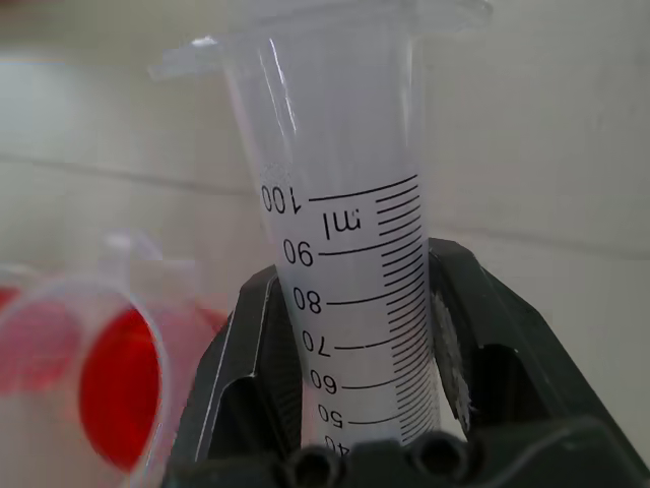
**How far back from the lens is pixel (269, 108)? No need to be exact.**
roughly 7 centimetres

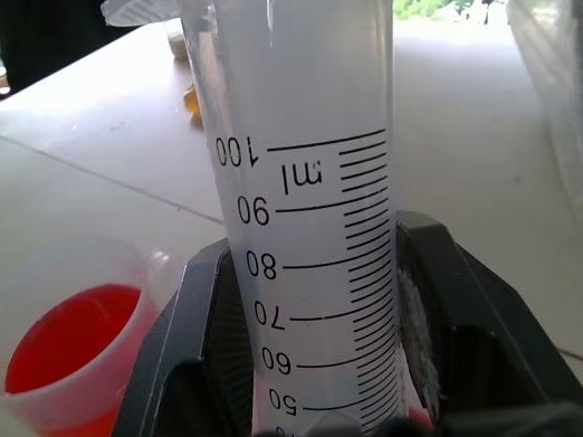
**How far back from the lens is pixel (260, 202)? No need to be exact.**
roughly 8 centimetres

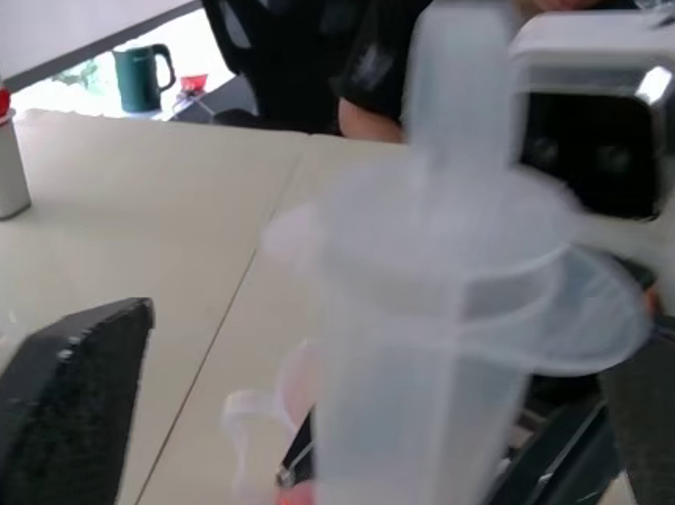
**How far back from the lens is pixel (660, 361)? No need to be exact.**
roughly 8 centimetres

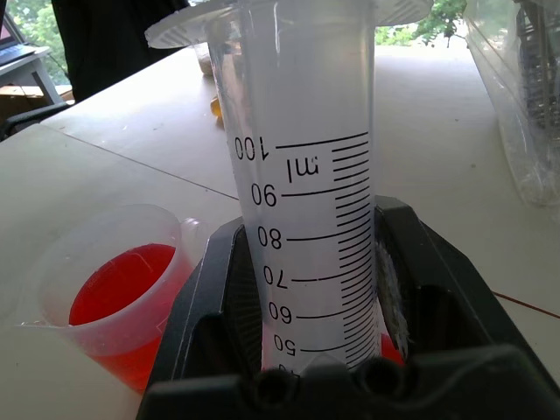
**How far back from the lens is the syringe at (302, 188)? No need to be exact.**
roughly 7 centimetres

